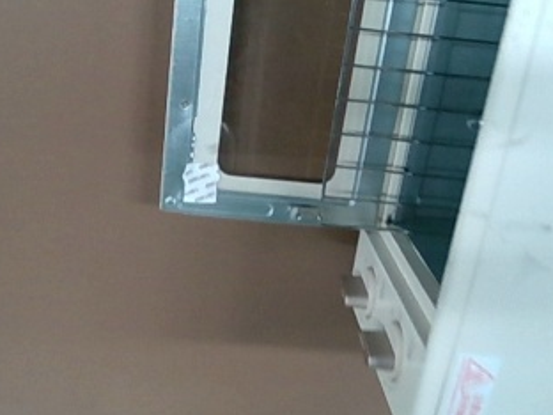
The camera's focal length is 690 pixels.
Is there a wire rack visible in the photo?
Yes, a wire rack is visible.
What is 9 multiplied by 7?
63
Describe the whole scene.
A small white oven sits on a plain brown surface, seen at an angle with its door open. A wire rack shows at the opening, and two knobs stick out from the front panel.
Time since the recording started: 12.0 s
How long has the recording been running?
The recording has been running for 12.0 seconds.
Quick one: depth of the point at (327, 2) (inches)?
19.7
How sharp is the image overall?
Slightly blurry and low resolution
